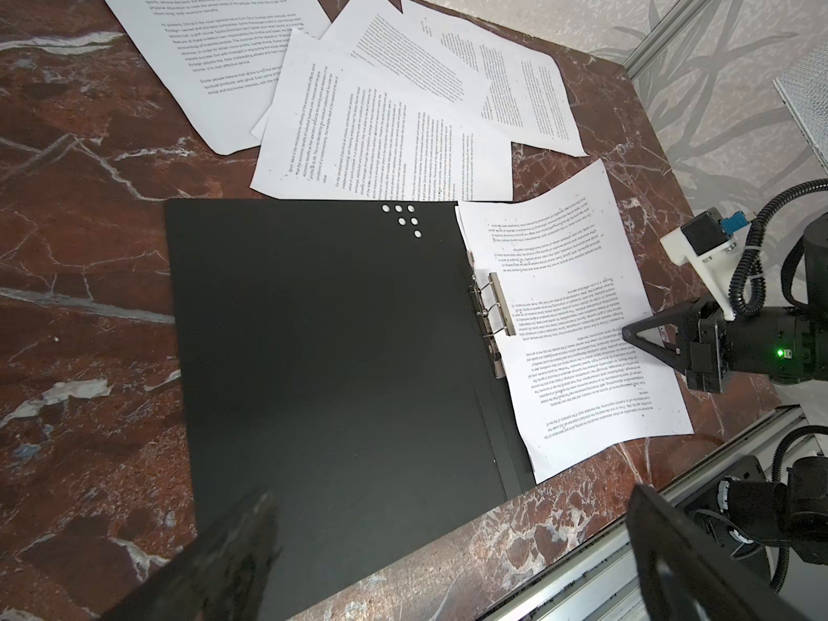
From the wrist camera's view, which side of the folder faces away from the gripper: left or right?
left
If this photo were flipped top to bottom, which half would the paper at (594, 394) appear in, left or right?
right
